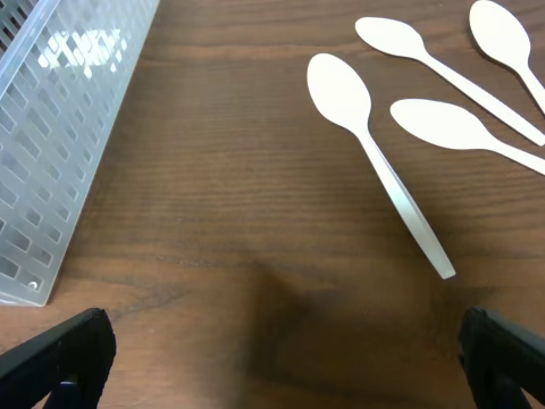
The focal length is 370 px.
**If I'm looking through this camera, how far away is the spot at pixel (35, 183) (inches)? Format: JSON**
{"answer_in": 7.4}

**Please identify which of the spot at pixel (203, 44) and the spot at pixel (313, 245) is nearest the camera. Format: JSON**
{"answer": "spot at pixel (313, 245)"}

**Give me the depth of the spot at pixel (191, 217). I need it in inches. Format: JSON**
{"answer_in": 8.6}

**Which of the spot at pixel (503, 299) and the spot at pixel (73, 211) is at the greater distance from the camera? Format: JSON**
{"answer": "spot at pixel (73, 211)"}

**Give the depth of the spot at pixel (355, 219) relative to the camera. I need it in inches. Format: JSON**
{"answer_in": 8.2}

